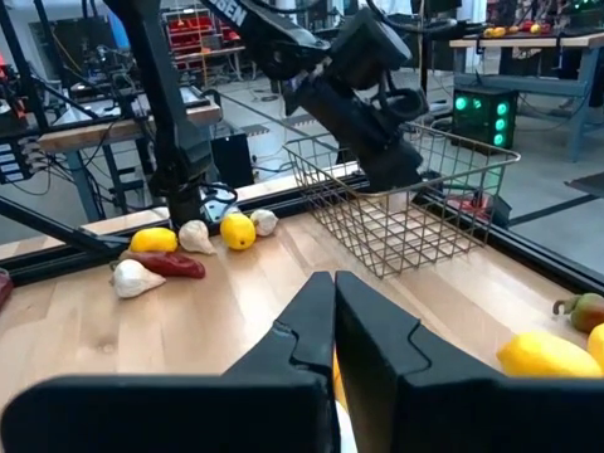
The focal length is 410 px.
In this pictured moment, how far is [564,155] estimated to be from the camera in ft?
10.660

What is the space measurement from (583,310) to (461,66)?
382.9cm

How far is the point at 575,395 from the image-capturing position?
0.115 ft

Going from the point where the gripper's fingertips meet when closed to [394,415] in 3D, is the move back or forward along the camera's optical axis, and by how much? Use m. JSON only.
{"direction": "back", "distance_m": 0.048}

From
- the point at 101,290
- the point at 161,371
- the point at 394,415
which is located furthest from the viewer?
the point at 101,290

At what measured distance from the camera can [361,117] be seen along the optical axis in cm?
49.6

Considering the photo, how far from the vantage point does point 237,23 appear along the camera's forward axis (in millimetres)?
482

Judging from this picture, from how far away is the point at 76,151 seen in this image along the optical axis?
1838 mm

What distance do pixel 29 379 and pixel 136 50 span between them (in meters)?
0.426

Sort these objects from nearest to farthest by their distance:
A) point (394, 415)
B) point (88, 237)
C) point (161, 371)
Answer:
1. point (394, 415)
2. point (161, 371)
3. point (88, 237)

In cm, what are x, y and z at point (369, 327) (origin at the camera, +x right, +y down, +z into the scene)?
(1.2, 1.8, 7.5)

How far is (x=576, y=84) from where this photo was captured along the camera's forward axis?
2981 mm

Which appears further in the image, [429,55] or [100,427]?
[429,55]

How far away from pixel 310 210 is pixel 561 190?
2.593m

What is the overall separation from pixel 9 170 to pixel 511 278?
2.174m

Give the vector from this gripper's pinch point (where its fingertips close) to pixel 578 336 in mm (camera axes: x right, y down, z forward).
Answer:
(253, 85, 280)

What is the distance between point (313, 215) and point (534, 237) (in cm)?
193.9

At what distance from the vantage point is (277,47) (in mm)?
470

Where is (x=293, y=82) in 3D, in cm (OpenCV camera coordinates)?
(-1.0, -17.4, 49.1)

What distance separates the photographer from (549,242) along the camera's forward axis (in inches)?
84.71

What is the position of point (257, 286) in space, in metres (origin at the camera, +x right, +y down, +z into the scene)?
(-0.058, 0.077, 0.526)

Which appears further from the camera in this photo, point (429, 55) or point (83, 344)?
point (429, 55)

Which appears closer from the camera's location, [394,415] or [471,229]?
[394,415]

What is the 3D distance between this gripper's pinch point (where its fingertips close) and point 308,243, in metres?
0.503

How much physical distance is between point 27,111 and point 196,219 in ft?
6.495

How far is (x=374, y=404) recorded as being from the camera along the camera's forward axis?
0.072 metres

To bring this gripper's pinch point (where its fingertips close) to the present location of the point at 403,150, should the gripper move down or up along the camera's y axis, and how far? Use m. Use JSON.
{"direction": "up", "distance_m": 0.104}
